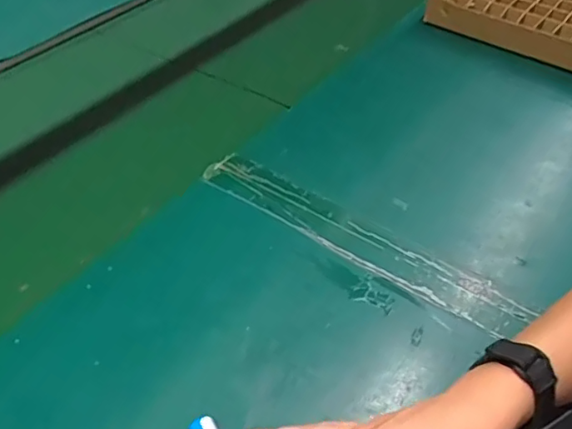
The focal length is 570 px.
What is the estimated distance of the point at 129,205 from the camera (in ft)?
2.048

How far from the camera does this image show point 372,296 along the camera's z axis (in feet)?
1.713

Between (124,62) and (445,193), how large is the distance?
19.80 inches

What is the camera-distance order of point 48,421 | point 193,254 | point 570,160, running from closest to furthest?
point 48,421
point 193,254
point 570,160

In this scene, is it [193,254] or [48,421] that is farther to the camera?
[193,254]

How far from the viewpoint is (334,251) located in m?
0.559

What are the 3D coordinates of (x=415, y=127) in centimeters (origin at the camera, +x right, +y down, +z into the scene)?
(15.7, -10.5, 67.7)

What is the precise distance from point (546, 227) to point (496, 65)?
0.316 metres

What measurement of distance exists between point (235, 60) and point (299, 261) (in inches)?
26.28

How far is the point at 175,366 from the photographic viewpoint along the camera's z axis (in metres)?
0.478

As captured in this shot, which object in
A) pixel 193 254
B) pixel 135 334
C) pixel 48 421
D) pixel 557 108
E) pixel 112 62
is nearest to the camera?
pixel 48 421

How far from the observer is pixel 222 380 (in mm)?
467

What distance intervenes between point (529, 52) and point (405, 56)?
0.588 ft

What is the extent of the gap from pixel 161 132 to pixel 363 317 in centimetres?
34.1

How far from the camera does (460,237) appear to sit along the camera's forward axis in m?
0.567

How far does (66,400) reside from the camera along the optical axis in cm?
46.3

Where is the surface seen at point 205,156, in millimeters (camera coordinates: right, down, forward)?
(-92, -67, 672)

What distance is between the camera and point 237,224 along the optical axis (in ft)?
1.931

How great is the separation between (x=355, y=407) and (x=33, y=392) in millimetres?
256

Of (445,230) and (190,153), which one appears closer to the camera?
(445,230)

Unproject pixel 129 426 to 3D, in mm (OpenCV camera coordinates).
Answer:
(-119, 162, 445)

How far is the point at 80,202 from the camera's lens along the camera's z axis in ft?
2.030
